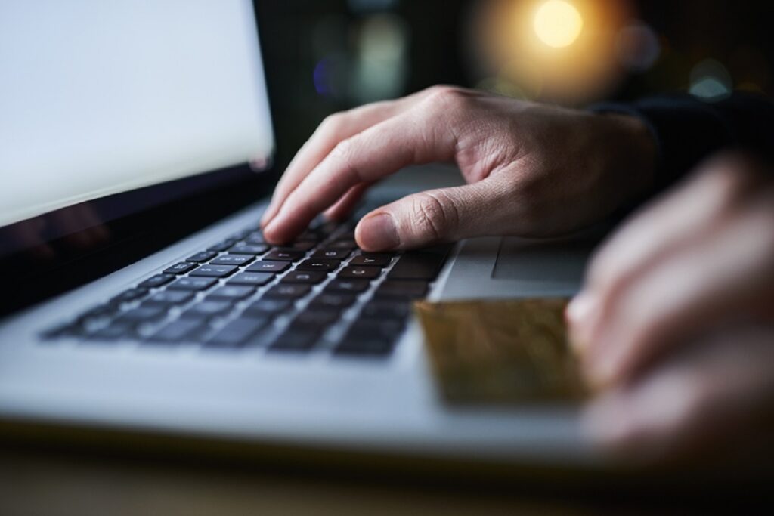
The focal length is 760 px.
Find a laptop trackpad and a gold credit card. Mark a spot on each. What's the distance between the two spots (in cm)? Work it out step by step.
Laptop trackpad: at (516, 267), depth: about 33.7 cm
Gold credit card: at (501, 351), depth: about 23.7 cm
Offset across the image: about 3.3 cm
Depth offset = 33.7 - 23.7 = 10.0 cm
Total distance = sqrt(offset across the image^2 + depth offset^2) = sqrt(3.3^2 + 10.0^2) = 10.5 cm
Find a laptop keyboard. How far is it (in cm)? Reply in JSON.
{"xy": [270, 296], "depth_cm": 30.2}
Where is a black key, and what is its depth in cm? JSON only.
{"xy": [237, 332], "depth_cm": 26.2}
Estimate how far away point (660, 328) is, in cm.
20.7
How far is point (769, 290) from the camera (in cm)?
20.0
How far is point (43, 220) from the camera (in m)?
0.328
